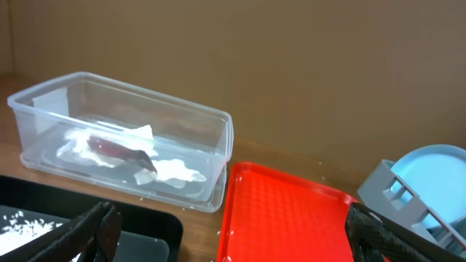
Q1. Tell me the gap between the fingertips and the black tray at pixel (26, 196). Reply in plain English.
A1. Around 322 mm, I'd say.

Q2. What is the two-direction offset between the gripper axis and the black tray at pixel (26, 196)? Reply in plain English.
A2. Move the gripper 254 mm to the left and 126 mm down.

